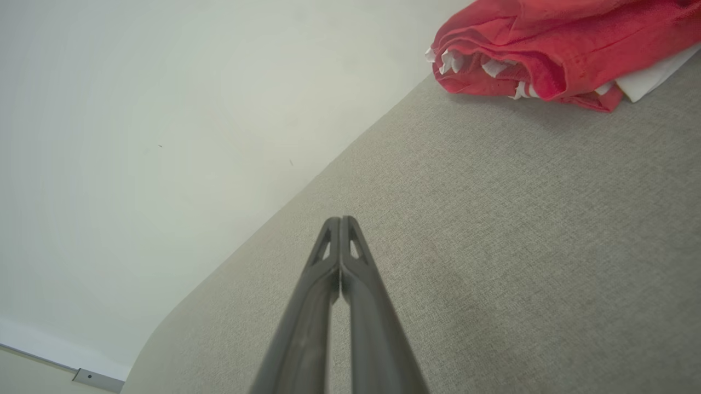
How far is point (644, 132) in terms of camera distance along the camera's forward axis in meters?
0.152
